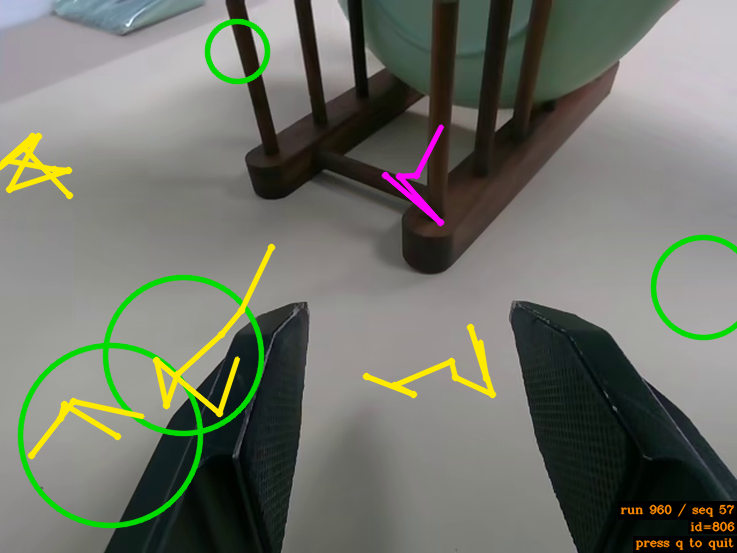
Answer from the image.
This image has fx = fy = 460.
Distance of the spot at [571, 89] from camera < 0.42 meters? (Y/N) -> Y
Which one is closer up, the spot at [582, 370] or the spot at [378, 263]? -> spot at [582, 370]
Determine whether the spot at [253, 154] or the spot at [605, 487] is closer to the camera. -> spot at [605, 487]
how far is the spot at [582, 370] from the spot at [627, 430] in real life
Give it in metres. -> 0.012
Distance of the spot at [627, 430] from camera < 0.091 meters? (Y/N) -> Y
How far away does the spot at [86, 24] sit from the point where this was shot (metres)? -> 0.464
